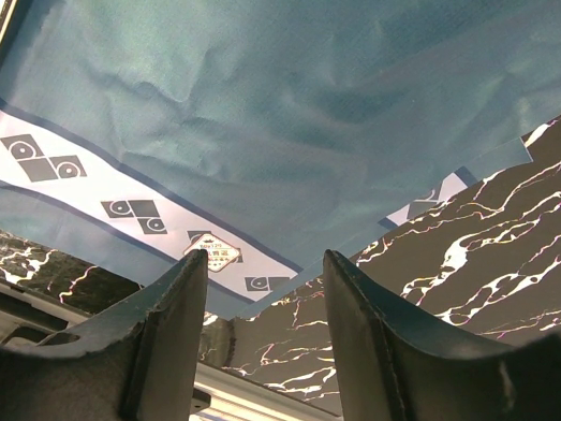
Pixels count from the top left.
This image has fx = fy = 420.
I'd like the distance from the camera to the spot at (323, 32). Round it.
0.17 m.

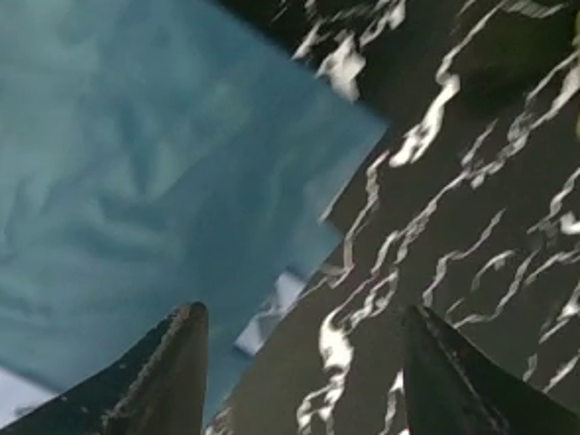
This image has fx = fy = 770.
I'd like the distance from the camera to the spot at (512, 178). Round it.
0.42 m.

